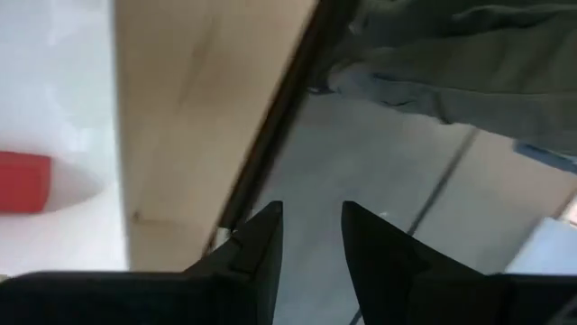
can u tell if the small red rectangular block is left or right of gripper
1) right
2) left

2

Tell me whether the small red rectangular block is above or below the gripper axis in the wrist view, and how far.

Up: 0.9 centimetres.

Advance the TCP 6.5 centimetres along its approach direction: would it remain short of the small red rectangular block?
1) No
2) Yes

1

